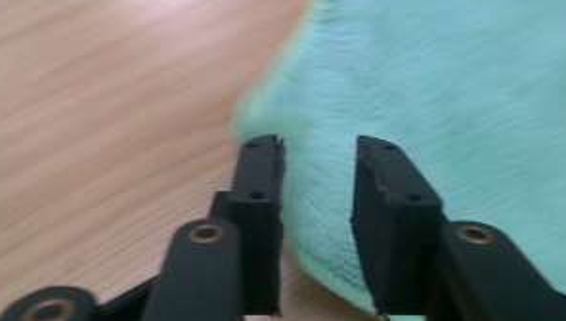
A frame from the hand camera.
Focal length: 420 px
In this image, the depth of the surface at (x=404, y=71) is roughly 18.4 cm.
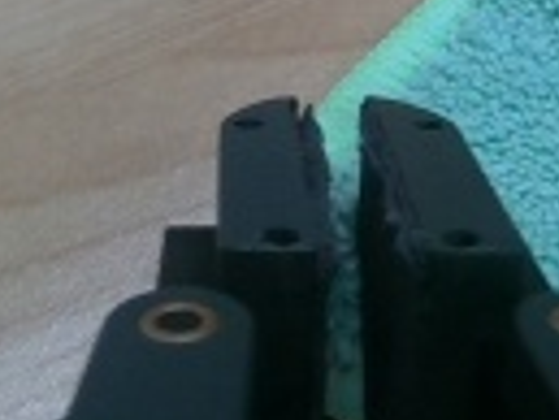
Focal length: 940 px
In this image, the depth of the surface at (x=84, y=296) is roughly 10.7 cm.
